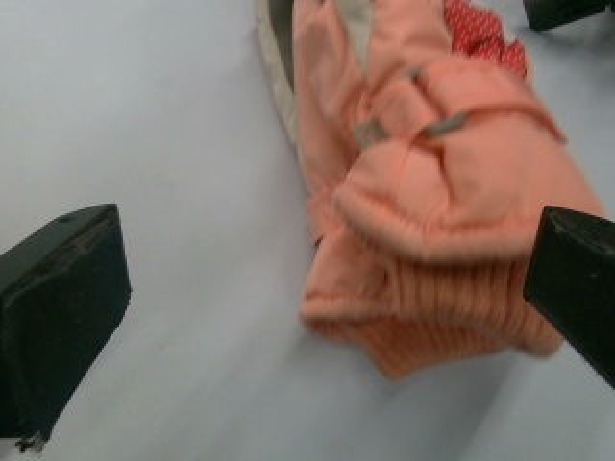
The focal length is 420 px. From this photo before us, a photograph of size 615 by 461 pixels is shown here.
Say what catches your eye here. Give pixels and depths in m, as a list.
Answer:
- cuff (431, 317): 0.126 m

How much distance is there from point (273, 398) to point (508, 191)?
12.4cm

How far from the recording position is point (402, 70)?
0.133 meters

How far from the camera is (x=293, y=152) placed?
0.223 meters

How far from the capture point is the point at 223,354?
180 mm

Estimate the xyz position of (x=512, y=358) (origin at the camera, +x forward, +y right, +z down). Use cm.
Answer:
(19.4, 9.5, 5.9)

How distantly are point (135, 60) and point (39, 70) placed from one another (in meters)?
0.051

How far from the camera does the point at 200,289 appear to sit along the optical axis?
7.44 inches

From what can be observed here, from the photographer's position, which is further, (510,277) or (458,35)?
(458,35)

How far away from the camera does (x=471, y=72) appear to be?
130 millimetres

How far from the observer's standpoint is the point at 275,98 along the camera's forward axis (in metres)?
0.234

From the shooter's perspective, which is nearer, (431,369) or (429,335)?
(429,335)

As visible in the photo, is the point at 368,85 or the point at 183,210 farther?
the point at 183,210

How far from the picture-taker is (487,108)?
123 mm

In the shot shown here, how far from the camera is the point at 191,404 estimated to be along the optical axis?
6.71 inches

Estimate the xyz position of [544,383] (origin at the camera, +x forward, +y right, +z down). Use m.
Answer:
(0.192, 0.109, 0.070)

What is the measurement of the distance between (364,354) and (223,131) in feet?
0.440

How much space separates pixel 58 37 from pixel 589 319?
0.914ft
